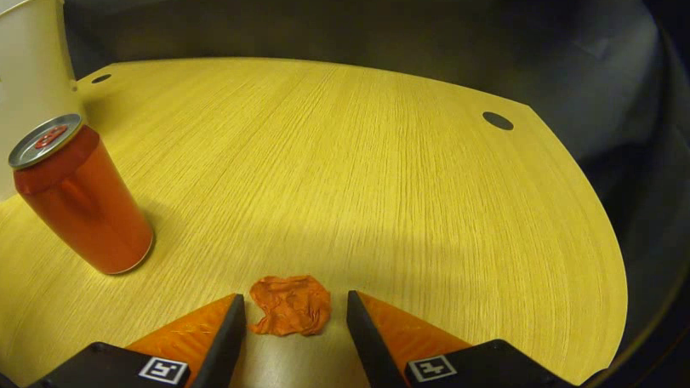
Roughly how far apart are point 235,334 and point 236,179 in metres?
0.155

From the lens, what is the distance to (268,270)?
17.0cm

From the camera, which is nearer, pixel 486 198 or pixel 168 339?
pixel 168 339

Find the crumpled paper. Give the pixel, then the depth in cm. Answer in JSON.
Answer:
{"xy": [289, 305], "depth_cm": 14.3}

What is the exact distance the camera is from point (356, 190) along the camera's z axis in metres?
0.234

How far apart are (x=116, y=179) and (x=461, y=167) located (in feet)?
1.008

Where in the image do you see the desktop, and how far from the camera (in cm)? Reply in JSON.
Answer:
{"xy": [347, 155], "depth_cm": 26.7}

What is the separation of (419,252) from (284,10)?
0.475 meters

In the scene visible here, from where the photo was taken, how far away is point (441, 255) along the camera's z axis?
0.195 m

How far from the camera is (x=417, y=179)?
10.03 inches

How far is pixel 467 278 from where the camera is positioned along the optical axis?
7.17 inches

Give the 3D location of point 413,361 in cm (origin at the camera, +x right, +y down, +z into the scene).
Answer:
(2.6, 6.5, 7.5)

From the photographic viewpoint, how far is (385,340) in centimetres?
9.8

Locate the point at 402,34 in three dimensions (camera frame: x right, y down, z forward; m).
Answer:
(0.114, -0.312, 0.397)

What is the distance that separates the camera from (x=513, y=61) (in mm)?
392

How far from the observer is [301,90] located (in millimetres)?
365

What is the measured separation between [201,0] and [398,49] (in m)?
0.392

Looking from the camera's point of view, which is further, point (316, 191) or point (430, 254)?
point (316, 191)

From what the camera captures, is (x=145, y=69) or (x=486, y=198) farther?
(x=145, y=69)
